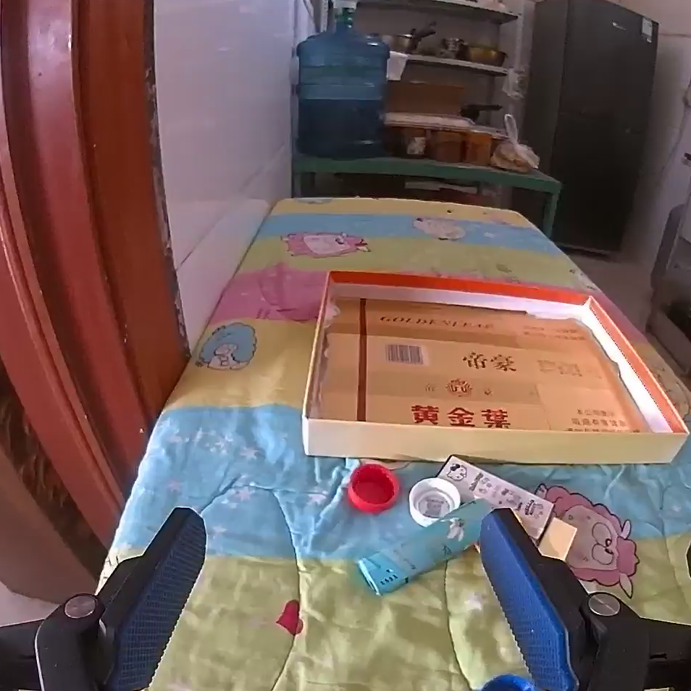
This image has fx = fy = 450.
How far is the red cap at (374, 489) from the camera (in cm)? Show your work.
Real span ≈ 3.1 cm
Edge pixels: (350, 477), (394, 500)
Span in pixels = √((394 − 350)² + (500 − 477)²) = 50 px
Distance = focal length × real span ÷ span in pixels = 450 × 3.1 ÷ 50 = 27.9 cm
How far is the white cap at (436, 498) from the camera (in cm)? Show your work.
Real span ≈ 3.2 cm
Edge pixels: (409, 508), (459, 490)
Span in pixels = √((459 − 409)² + (508 − 490)²) = 53 px
Distance = focal length × real span ÷ span in pixels = 450 × 3.2 ÷ 53 = 27.2 cm
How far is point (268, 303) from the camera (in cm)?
45.7
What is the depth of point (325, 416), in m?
0.32
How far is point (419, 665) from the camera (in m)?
0.19
